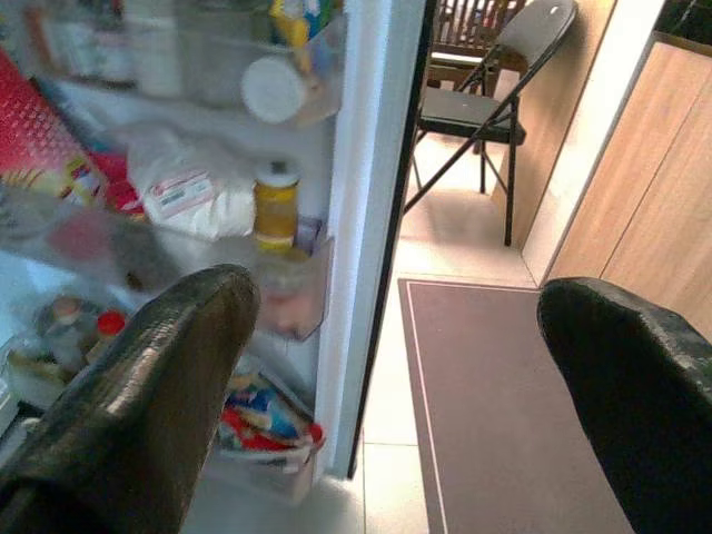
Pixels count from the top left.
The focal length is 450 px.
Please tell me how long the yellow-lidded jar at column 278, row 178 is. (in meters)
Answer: close to 0.084 meters
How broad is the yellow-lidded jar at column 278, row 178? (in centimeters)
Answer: That'd be about 3.7 centimeters.
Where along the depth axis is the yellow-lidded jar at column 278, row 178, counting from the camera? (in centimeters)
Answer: I'd estimate 40.9 centimeters.
